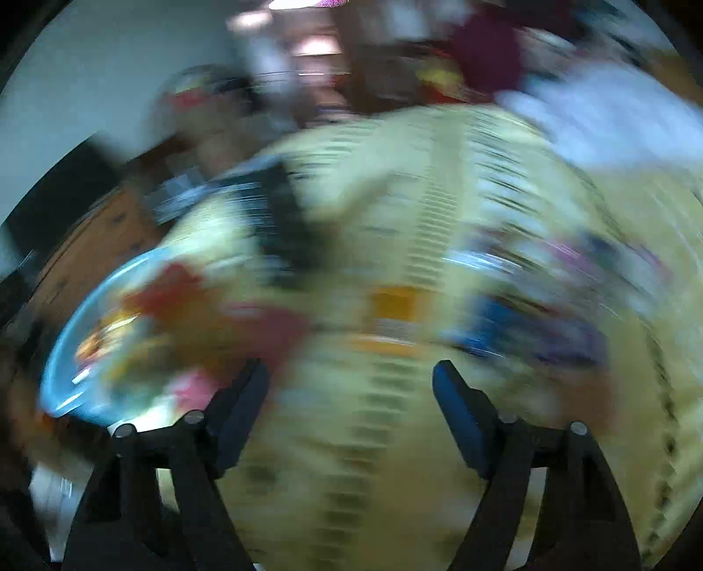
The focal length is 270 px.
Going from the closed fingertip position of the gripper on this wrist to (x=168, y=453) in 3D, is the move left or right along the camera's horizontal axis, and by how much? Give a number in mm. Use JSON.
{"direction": "left", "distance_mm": 53}

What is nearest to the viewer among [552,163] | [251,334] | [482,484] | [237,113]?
[482,484]

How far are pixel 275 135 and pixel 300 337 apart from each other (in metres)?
2.042

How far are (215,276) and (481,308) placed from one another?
45.6 cm

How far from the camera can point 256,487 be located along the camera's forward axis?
0.661ft

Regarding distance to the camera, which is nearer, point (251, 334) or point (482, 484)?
point (482, 484)

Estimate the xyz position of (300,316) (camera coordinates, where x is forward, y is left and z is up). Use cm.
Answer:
(34.9, 6.6, -3.2)

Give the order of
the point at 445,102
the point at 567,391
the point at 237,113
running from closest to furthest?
the point at 567,391
the point at 445,102
the point at 237,113

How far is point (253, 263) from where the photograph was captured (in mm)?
466

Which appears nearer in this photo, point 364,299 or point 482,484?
point 482,484

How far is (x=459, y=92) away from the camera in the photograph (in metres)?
1.105

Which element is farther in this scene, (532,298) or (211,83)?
(211,83)

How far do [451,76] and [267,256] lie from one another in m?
1.504

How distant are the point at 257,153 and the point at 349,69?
0.958 m

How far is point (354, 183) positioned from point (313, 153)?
394 mm

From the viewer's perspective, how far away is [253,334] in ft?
1.085

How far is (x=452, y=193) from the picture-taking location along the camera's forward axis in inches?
17.92

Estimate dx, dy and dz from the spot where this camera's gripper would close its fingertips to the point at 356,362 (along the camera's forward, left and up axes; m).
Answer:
(0.151, -0.005, -0.038)

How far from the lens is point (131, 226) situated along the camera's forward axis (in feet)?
3.244

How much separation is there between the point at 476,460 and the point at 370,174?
621 mm

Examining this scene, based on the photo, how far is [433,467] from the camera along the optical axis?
0.183 meters

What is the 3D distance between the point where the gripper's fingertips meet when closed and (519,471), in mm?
93

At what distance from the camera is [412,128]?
0.791 m

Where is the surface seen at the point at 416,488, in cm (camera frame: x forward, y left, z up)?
(17.3, -5.3, -16.0)

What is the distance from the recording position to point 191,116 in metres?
1.272

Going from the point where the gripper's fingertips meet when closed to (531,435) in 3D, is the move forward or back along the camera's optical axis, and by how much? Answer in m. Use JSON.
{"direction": "back", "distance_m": 0.071}

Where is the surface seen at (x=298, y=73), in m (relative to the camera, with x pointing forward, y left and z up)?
(2.277, 0.595, 2.492)
